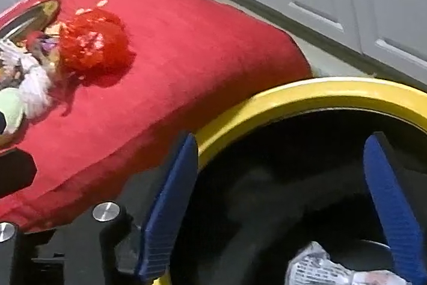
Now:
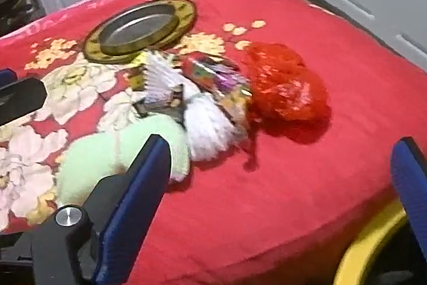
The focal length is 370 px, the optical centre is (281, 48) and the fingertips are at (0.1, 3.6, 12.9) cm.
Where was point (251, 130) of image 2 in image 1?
[69, 84]
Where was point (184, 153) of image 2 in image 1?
[17, 114]
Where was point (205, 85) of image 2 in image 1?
[42, 57]
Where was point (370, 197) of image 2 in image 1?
[157, 122]
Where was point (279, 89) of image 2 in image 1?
[79, 41]
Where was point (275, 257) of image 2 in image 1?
[77, 186]
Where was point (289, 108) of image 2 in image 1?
[86, 55]
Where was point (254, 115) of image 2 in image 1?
[74, 73]
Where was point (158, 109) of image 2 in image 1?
[8, 85]
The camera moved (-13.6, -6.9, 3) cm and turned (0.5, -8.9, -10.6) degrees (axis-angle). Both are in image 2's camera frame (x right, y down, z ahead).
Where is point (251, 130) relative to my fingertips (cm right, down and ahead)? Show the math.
Match in image 1: (69, 84)
Lens distortion: too large to triangulate
Depth ≈ 33.6 cm
Right of the camera = (x - centre x) × depth / focal length = (251 - 281) × 33.6 / 370 = -2.7 cm
Down from the camera = (y - centre y) × depth / focal length = (130 - 48) × 33.6 / 370 = 7.4 cm
Offset = (right, down, depth) - fingertips = (-2.7, 7.4, 33.6) - (0.1, 3.6, 12.9) = (-2.8, 3.8, 20.7) cm
Between the fingers? no
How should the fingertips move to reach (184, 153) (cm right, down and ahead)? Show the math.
Match in image 1: (17, 114)
Lens distortion: too large to triangulate
Depth ≈ 29.8 cm
Right of the camera ≈ -8.2 cm
Down from the camera ≈ 8.9 cm
Offset = (right, down, depth) - fingertips = (-8.2, 8.9, 29.8) - (0.1, 3.6, 12.9) = (-8.3, 5.3, 16.9) cm
Between the fingers? no
